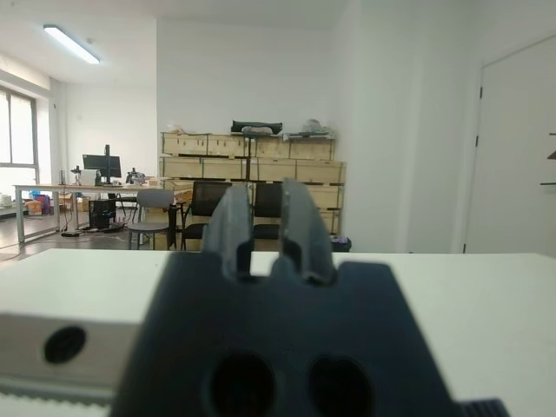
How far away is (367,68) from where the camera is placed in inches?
94.38

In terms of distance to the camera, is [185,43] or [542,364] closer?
[542,364]

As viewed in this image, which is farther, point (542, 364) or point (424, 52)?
point (424, 52)

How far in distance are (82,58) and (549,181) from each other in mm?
5174

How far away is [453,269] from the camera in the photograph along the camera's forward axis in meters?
0.581

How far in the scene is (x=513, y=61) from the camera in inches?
74.60

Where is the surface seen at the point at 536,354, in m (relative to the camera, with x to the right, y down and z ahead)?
(0.323, 0.172, 0.285)

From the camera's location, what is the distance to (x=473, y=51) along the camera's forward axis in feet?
7.549

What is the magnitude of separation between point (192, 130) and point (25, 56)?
291.0 cm

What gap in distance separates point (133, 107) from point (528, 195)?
497.5cm

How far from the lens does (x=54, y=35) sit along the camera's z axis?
2.987 meters

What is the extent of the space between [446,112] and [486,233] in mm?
1138

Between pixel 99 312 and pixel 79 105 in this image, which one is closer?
pixel 99 312

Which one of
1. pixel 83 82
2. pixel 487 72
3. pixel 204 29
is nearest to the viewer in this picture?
pixel 487 72

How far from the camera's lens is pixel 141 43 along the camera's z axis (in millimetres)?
3241

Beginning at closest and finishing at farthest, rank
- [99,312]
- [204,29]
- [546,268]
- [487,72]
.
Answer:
[99,312], [546,268], [487,72], [204,29]

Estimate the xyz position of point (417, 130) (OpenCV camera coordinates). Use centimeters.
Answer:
(145.0, -74.1, 240.2)

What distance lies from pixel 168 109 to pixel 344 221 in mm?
2243

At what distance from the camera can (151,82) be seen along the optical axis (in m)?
4.171

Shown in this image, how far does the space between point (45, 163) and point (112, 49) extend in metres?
2.332

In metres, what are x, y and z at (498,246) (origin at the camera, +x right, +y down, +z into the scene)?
(1.876, 0.293, 2.015)

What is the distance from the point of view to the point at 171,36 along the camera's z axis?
2736 mm

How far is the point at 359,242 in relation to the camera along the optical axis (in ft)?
8.501
